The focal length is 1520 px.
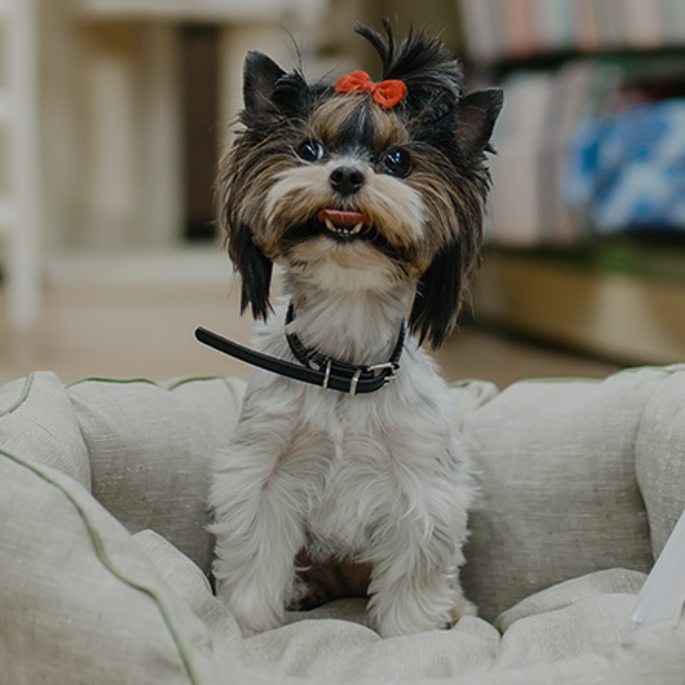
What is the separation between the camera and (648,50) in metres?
3.69

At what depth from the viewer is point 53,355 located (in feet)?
12.3

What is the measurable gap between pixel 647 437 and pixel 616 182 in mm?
2036

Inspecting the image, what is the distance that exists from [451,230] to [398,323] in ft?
0.42

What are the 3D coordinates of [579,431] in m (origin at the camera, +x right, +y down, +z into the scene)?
(0.25, 0.09, 1.63)

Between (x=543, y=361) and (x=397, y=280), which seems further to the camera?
(x=543, y=361)

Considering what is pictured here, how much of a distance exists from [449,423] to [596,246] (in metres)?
2.52

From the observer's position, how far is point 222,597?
1.50 meters

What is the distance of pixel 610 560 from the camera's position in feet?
5.29

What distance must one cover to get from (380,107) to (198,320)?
332 centimetres

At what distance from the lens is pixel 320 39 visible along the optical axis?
5.85m

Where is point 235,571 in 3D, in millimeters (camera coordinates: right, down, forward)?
(-105, 225, 1495)

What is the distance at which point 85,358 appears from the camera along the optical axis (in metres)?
3.73

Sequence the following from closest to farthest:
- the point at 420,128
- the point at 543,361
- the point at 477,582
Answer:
the point at 420,128, the point at 477,582, the point at 543,361

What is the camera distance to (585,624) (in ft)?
4.41

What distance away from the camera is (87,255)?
6.05 meters

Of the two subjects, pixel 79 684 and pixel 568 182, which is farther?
pixel 568 182

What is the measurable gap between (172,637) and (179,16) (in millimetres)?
4812

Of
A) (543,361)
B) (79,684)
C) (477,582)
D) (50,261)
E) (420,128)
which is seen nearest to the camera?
(79,684)

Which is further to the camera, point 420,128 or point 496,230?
point 496,230

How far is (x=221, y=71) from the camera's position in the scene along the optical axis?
235 inches

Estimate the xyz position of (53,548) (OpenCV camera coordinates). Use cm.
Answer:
(-22, 16, 116)

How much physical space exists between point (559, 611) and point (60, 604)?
492 mm
